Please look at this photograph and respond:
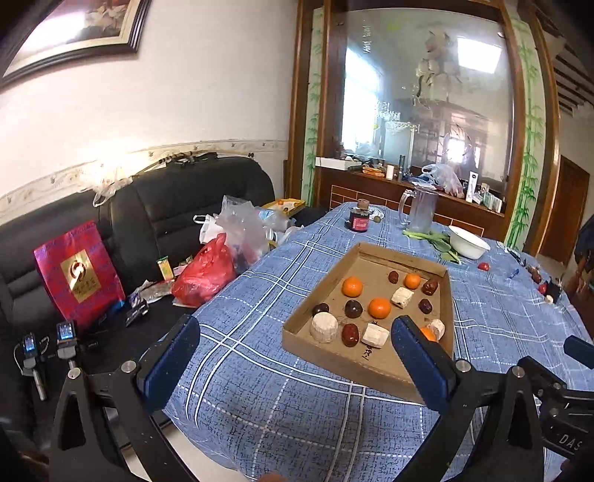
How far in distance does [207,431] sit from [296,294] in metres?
0.245

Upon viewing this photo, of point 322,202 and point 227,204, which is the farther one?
point 322,202

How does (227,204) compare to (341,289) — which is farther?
(227,204)

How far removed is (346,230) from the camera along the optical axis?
2.003 ft

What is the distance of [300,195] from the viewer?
1.762m

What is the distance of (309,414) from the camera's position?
17.6 cm

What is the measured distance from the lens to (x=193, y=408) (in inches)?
6.45

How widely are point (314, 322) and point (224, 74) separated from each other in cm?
158.2

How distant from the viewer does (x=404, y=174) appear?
1.219 metres

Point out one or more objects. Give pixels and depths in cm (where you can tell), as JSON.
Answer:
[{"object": "black sofa", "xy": [156, 207], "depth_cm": 89.3}, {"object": "shallow cardboard tray", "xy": [371, 366]}]

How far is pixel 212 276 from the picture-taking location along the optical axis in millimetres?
720

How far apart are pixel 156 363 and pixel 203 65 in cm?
158.6

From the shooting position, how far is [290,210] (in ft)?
4.171

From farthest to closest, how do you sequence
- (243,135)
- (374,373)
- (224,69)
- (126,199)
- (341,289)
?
(243,135) → (224,69) → (126,199) → (341,289) → (374,373)

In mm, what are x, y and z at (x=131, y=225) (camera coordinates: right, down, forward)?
(-709, -102, 795)

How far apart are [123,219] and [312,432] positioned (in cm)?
100.7

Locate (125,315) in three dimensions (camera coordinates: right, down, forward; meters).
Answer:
(-0.625, 0.243, 0.640)

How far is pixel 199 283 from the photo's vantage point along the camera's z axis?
0.697 metres
